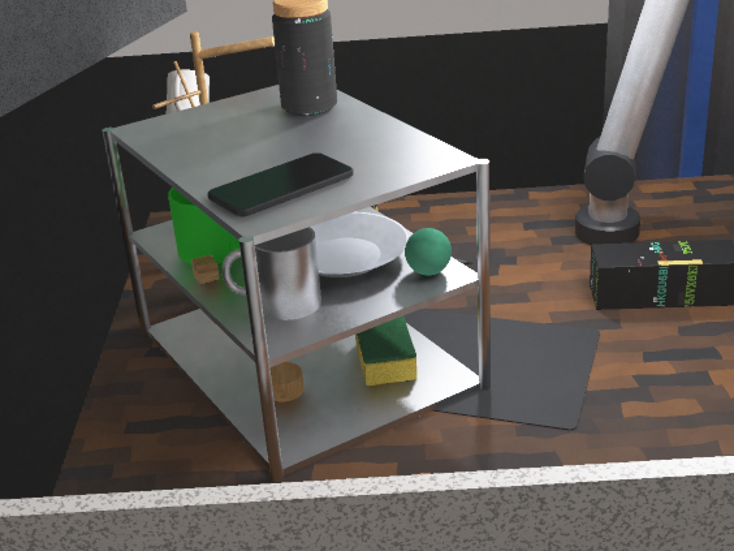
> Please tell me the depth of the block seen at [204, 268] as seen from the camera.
I'd say 1.32 m.
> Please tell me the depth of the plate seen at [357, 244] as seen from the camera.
I'd say 1.39 m.
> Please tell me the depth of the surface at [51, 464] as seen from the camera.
I'd say 2.78 m.
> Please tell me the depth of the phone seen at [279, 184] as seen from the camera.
I'd say 1.19 m.
